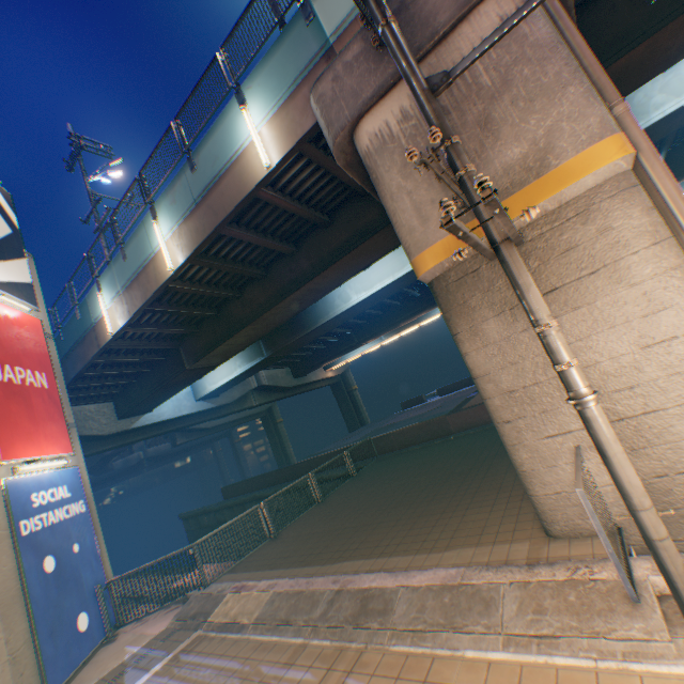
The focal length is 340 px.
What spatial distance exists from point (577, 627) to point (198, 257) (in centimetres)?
1212

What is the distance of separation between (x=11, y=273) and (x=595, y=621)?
48.5 feet

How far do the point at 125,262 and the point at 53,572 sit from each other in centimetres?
992

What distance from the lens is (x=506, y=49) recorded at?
5000 mm

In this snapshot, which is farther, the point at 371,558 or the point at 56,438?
the point at 56,438

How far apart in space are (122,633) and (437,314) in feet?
98.4

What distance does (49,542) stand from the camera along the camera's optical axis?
7902mm

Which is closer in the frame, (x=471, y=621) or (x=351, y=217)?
(x=471, y=621)

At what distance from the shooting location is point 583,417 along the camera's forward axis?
3.36 metres

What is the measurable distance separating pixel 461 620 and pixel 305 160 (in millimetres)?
10030

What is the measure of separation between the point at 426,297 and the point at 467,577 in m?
23.8

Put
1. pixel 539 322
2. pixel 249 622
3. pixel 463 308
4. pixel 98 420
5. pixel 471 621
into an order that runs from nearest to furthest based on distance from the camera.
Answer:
1. pixel 539 322
2. pixel 471 621
3. pixel 463 308
4. pixel 249 622
5. pixel 98 420

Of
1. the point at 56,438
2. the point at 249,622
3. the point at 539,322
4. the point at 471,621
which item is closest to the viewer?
the point at 539,322

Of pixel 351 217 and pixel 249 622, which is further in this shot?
pixel 351 217

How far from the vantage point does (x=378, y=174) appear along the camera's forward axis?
6.30 meters

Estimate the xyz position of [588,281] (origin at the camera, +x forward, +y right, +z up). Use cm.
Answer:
(470, 338, 83)

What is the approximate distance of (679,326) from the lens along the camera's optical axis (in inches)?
167

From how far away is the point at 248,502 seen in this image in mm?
22891

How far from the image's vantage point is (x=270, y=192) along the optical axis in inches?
375

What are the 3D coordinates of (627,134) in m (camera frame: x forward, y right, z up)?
(4.70, 3.93, 2.86)

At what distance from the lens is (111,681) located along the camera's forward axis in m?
6.64

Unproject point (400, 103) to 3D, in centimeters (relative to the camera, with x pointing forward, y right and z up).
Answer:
(593, 101, 414)

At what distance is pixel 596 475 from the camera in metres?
4.79
